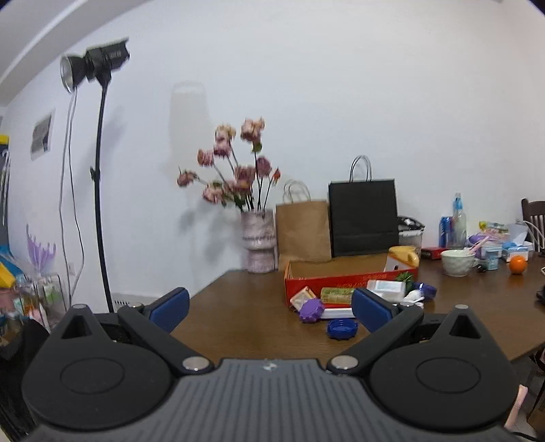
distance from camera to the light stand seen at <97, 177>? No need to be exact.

80 cm.

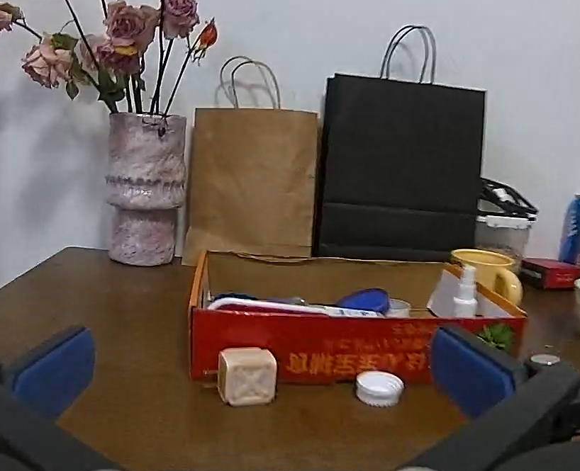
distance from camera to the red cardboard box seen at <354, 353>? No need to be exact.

47 cm.

